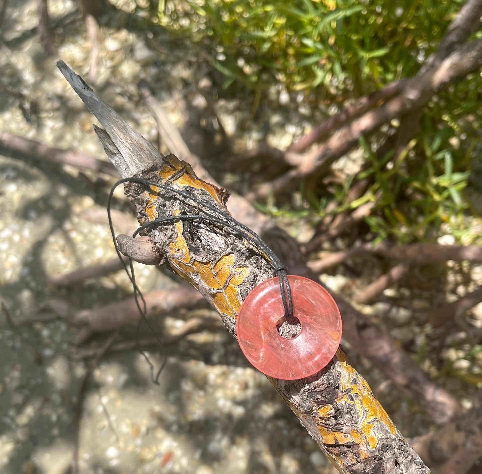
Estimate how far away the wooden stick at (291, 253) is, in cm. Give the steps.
Endpoints: (140, 92), (456, 416)
True size ≈ 28.1 cm
Apparent size = √((456 − 140)² + (416 − 92)²) = 453 px
Focal length ≈ 500 px
Depth = focal length × true size / apparent size = 500 × 28.1 / 453 = 31.0 cm
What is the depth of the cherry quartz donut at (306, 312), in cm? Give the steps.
Endpoints: (236, 327), (342, 327)
True size ≈ 4.1 cm
Apparent size = 342 − 236 = 106 px
Depth = focal length × true size / apparent size = 500 × 4.1 / 106 = 19.3 cm
